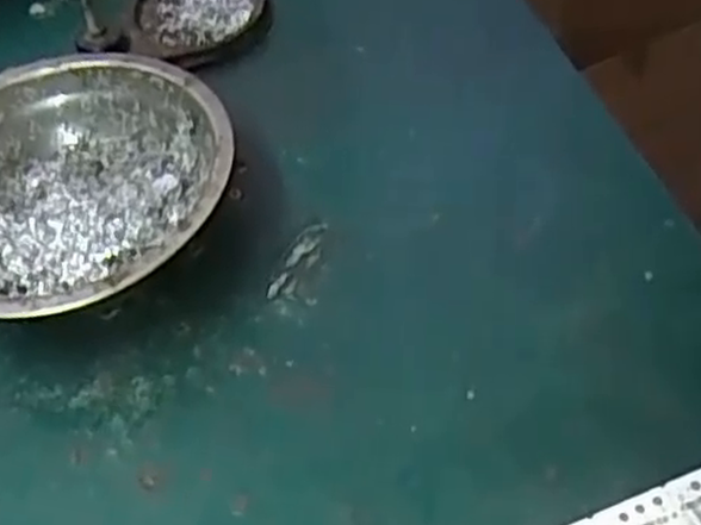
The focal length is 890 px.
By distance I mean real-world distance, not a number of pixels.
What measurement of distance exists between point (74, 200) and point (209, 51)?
107 millimetres

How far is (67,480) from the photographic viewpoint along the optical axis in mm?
295

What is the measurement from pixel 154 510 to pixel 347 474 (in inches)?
2.48

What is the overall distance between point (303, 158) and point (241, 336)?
0.299ft

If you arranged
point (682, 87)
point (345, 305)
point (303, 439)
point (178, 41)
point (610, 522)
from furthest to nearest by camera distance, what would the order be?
point (682, 87) > point (178, 41) > point (345, 305) > point (303, 439) > point (610, 522)

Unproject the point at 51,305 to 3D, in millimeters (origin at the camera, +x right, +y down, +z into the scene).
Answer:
(-97, 14, 291)

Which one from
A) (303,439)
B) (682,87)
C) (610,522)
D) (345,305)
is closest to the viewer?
(610,522)

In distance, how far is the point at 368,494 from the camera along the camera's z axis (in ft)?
0.929

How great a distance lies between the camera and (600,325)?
0.315 m

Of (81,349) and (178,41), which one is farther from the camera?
(178,41)

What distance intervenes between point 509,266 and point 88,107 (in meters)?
0.185

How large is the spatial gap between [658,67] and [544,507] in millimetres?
715

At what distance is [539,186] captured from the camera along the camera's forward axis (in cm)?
36.2

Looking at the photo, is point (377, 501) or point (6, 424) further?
point (6, 424)

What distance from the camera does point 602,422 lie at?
0.294 meters

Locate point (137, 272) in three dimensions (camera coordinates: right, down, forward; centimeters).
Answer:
(-7.0, 0.3, 29.6)

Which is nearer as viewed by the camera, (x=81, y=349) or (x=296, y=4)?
(x=81, y=349)

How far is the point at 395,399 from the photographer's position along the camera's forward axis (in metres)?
0.304

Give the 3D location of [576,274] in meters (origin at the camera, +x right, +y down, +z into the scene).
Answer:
(0.085, 0.004, 0.331)

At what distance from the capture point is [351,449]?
0.294 m

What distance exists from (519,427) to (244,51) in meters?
0.221

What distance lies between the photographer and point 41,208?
0.344 m

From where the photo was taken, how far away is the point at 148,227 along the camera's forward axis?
1.130ft
